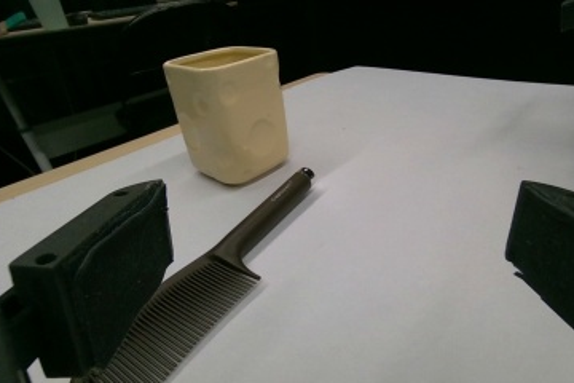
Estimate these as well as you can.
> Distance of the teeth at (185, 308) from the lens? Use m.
Maybe 0.199 m.
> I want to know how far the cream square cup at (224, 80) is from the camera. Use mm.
Depth: 271 mm.
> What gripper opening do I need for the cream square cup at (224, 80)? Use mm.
98 mm
